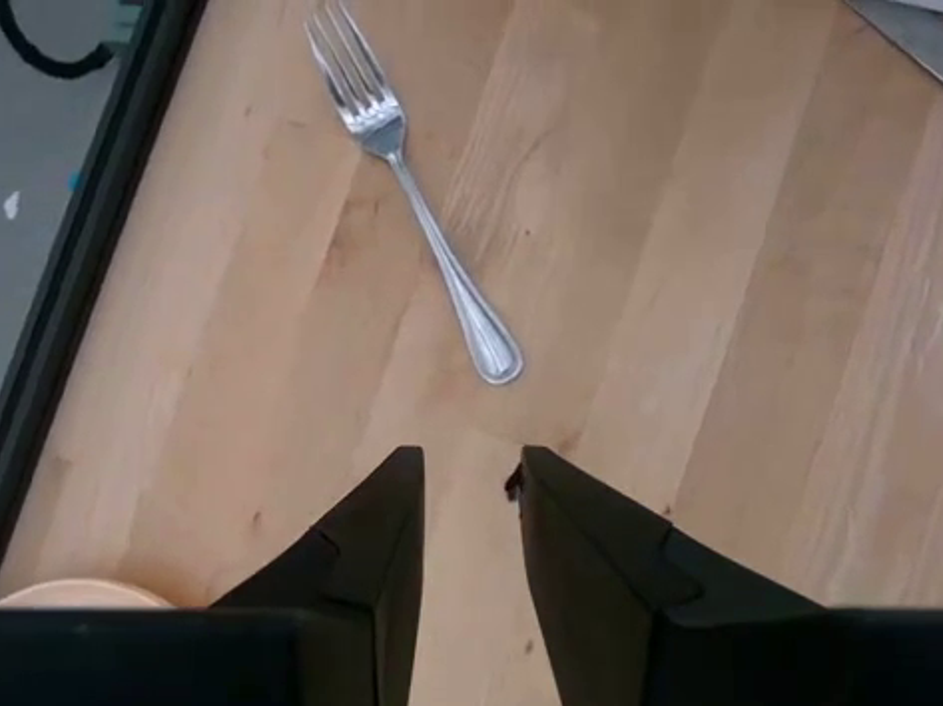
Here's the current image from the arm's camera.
required fingertip move to reach the silver fork (millimetres; use signs: + is right and down and forward) = -36, -67, +242
required fingertip move to reach the knife (millimetres; use signs: + is right and down and forward) = +202, -97, +210
